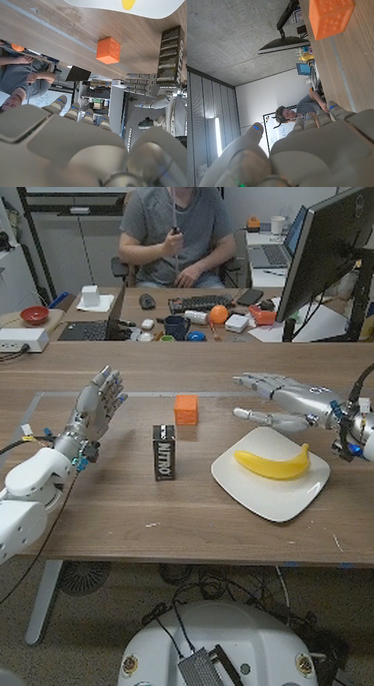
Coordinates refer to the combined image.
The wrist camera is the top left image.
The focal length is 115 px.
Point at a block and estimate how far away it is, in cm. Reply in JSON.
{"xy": [108, 50], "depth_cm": 33.7}
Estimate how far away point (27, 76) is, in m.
1.18
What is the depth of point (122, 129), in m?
2.32
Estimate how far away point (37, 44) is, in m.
0.44
